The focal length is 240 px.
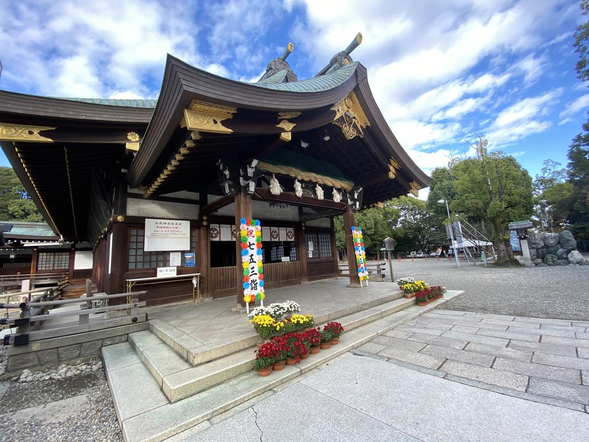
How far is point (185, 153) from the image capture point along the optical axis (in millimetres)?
4574

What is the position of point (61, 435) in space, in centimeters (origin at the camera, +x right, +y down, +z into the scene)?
(-251, 231, 264)

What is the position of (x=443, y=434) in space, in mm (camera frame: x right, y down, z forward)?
(1270, 1816, 2078)

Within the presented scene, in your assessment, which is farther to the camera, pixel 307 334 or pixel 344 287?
pixel 344 287

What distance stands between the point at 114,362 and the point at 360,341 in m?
4.16

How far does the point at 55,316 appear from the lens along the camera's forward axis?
4.17 m

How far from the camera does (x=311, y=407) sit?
2584mm

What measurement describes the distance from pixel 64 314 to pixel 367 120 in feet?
27.0

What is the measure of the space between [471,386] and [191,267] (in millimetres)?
6858

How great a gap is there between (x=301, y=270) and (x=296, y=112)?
698 cm

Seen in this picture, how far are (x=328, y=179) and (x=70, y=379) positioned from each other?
283 inches

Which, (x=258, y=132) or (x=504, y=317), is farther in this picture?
(x=504, y=317)

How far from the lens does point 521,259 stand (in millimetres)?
20875

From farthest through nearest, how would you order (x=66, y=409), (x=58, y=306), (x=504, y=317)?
(x=58, y=306) > (x=504, y=317) > (x=66, y=409)

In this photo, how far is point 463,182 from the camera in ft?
62.4

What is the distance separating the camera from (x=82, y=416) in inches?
117

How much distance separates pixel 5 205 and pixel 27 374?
108 feet

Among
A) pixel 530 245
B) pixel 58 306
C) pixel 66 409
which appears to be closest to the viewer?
pixel 66 409

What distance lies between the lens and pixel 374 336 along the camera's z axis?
4.63m

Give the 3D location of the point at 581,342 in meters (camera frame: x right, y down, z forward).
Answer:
(4.62, 1.95, 3.93)

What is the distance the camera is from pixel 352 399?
8.85ft

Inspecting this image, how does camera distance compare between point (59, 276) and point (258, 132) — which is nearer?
point (258, 132)

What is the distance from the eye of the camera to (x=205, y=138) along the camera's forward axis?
13.7ft
